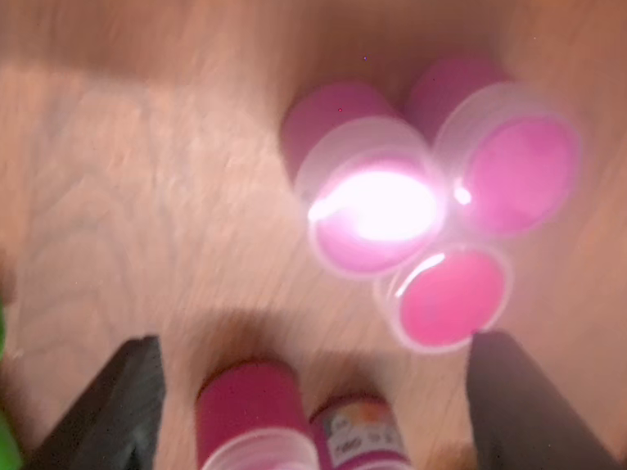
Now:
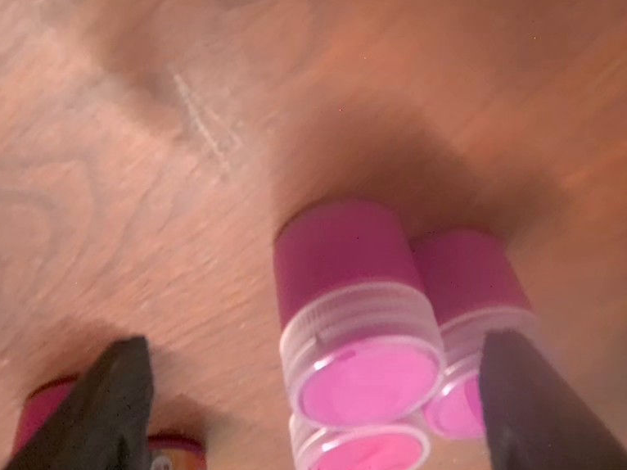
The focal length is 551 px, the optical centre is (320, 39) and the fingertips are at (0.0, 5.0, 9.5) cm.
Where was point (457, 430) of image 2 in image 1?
[523, 224]
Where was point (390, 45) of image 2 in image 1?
out of view
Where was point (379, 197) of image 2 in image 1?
[340, 75]
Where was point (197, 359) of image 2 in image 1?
[305, 309]
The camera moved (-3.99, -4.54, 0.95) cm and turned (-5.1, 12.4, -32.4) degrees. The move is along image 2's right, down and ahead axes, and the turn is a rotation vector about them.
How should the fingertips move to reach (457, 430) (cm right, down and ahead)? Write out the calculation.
Match in image 1: (523, 224)
Lens distortion: small
Without the rotation = (523, 224) rotated by (5.1, -12.4, 32.4) degrees = (290, 211)
Disparity in y = 211 - 430 = -219 px
Pixels from centre = 211 - 39 = 172 px
Depth = (focal length × move down - pixels from centre × move ahead) / disparity = (551 × (-4.54) - 172 × 0.95) / (-219) = (-2501.54 - 163.4) / (-219) = -2664.94 / (-219) = 12.2 cm
Right of the camera ≈ 3.0 cm
Down from the camera ≈ 8.1 cm
Offset = (right, down, depth) - fingertips = (3.0, 8.1, 12.2) - (0.0, 5.0, 9.5) = (3.0, 3.1, 2.7) cm
Would the fingertips close on that exact spot? no
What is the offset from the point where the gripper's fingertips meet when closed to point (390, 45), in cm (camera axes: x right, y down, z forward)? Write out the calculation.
Match in image 1: out of view, so can't triangulate
Estimated depth ≈ 10.8 cm
Right of the camera = (x - centre x) × depth / focal length = (390 - 320) × 10.8 / 551 = 1.4 cm
Down from the camera = (y - centre y) × depth / focal length = (45 - 39) × 10.8 / 551 = 0.1 cm
Offset = (right, down, depth) - fingertips = (1.4, 0.1, 10.8) - (0.0, 5.0, 9.5) = (1.4, -4.9, 1.3) cm
Would the fingertips close on that exact spot? no
